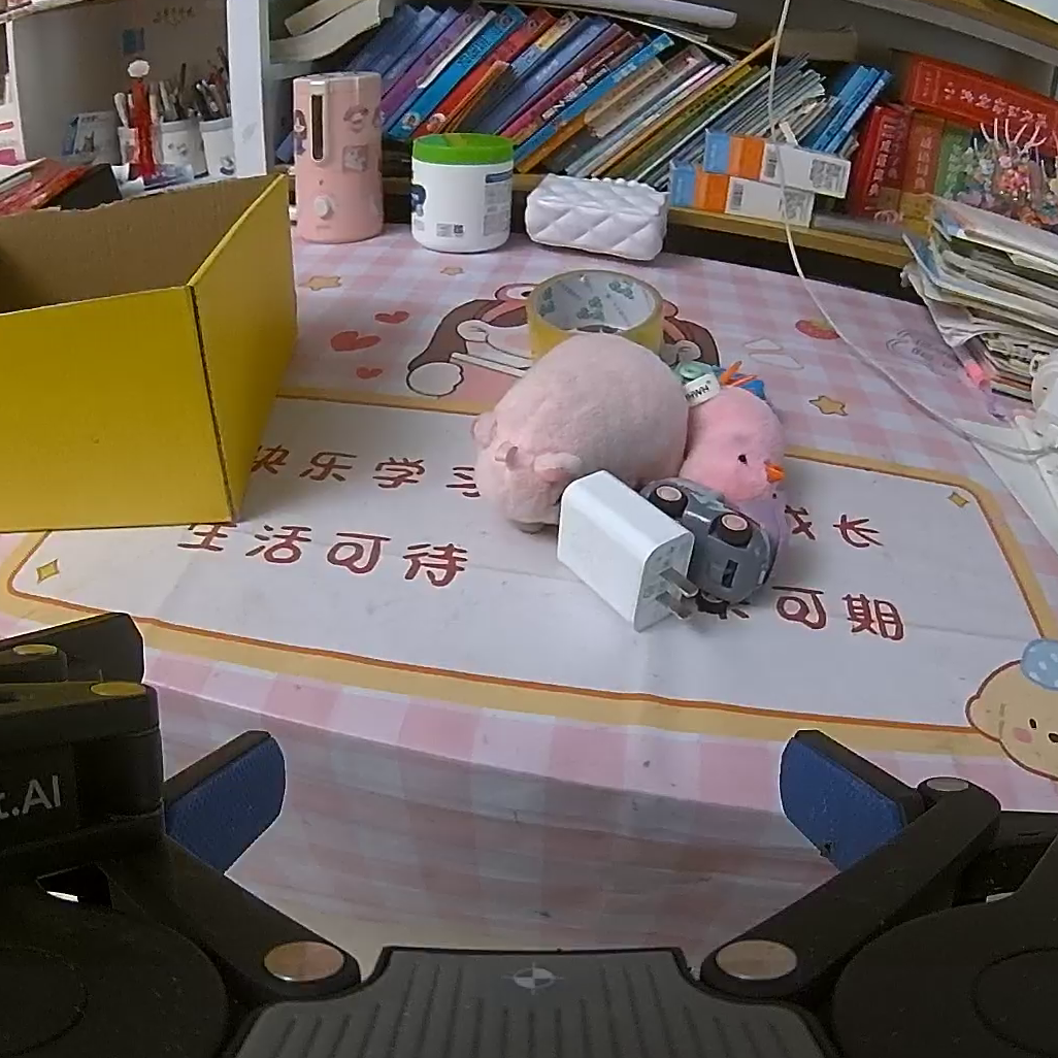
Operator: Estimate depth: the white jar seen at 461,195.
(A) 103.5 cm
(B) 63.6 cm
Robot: B
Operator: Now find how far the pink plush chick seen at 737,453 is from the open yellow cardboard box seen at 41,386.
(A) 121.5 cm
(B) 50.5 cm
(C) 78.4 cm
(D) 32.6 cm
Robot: D
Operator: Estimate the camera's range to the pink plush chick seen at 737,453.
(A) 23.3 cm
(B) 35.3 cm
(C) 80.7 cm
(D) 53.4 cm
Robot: B
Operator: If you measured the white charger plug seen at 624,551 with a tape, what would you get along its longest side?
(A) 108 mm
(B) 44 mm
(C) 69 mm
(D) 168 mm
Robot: C
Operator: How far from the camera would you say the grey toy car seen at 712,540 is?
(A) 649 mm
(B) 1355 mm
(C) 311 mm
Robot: C
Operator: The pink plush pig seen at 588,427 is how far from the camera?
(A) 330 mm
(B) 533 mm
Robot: A
